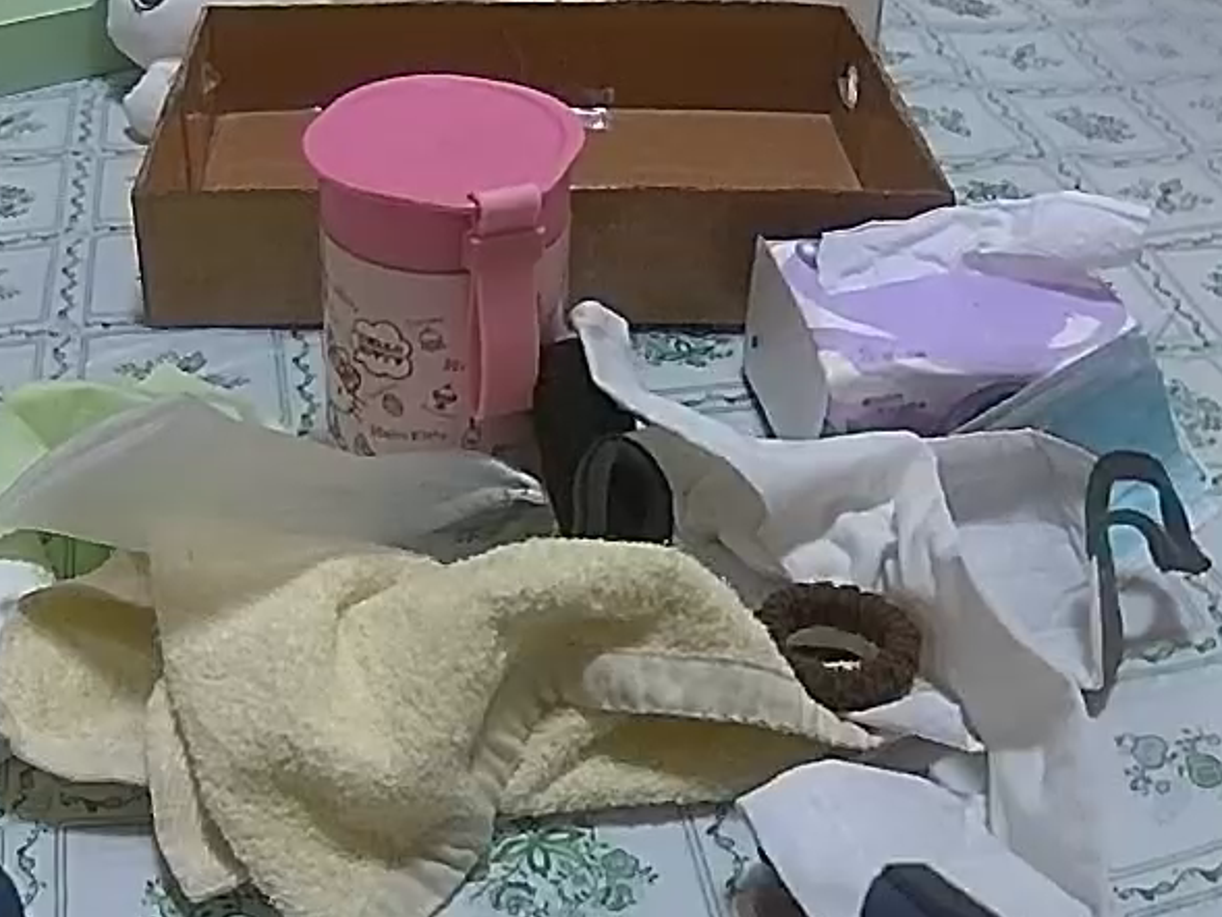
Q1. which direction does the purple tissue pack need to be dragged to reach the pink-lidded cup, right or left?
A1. left

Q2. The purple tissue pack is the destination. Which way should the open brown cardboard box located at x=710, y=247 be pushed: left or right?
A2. right

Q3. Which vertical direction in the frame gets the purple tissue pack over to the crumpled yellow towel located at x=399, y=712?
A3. down

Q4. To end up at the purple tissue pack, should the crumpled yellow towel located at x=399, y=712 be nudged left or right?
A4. right

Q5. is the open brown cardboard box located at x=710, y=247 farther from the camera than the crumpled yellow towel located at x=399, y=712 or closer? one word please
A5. farther

